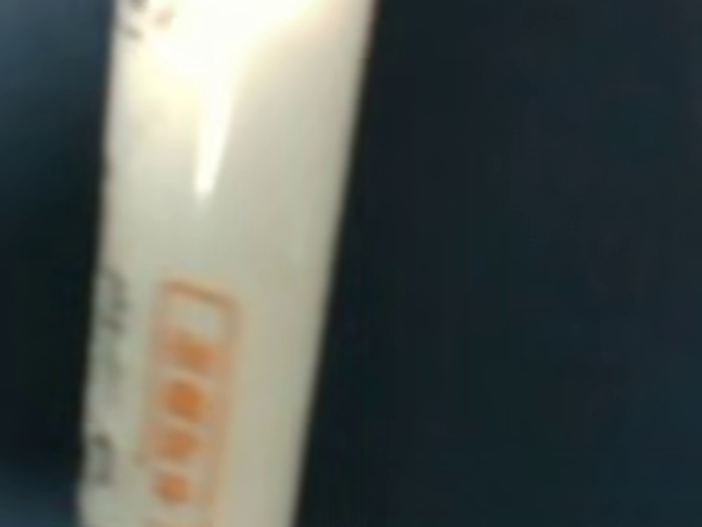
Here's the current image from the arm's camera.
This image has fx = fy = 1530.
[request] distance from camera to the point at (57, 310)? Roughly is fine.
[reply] Close to 4in.
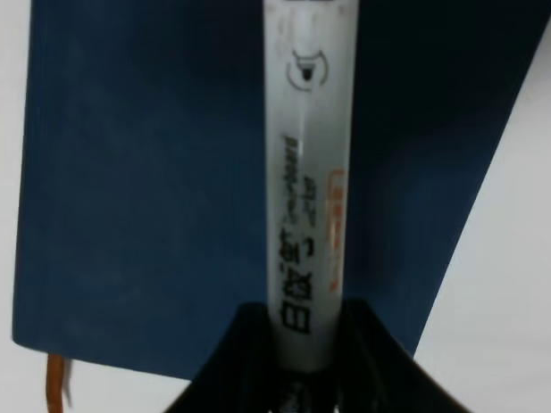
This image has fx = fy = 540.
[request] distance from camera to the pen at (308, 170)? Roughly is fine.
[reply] Close to 4in.
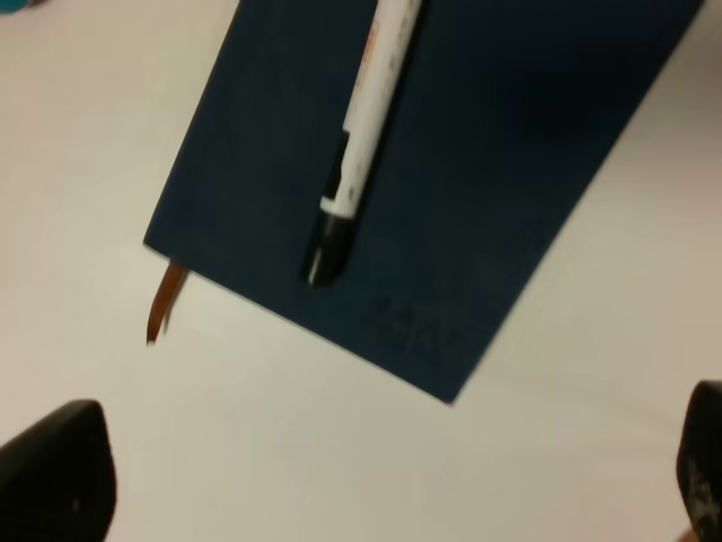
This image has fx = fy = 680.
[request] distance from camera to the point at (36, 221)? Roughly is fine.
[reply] Close to 13in.
